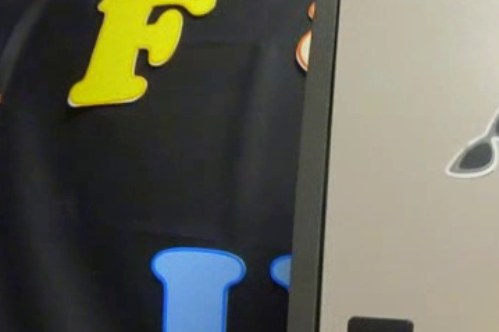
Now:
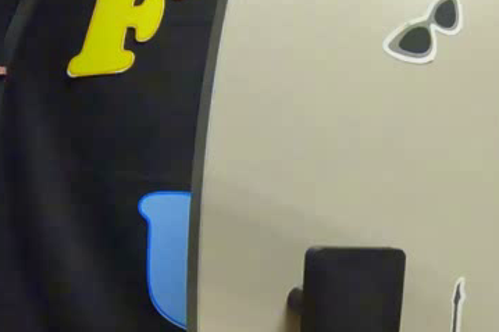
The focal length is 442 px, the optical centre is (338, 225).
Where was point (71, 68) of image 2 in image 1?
[73, 97]
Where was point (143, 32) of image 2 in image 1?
[158, 55]
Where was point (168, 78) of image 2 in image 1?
[190, 115]
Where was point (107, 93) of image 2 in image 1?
[114, 128]
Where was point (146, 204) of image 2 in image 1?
[161, 263]
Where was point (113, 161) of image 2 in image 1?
[120, 208]
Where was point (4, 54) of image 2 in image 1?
out of view
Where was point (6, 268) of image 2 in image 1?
out of view
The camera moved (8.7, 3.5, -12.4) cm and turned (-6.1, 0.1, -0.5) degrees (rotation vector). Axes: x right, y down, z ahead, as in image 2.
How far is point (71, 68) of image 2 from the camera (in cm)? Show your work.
Match in image 1: (73, 97)
Lens distortion: too large to triangulate
Depth by eye ~ 82.6 cm
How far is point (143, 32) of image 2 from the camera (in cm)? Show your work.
Match in image 1: (158, 55)
Lens distortion: too large to triangulate
Depth by eye ~ 83.0 cm
